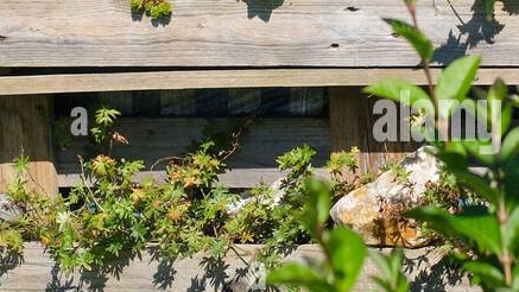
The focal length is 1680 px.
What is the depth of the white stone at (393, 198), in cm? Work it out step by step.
Edge pixels: (331, 216), (435, 156)
Real span ≈ 30.3 cm
Span in pixels = √((435 − 331)² + (216 − 156)²) = 120 px
Distance from the camera = focal length × real span ÷ span in pixels = 1680 × 30.3 ÷ 120 = 424.2 cm
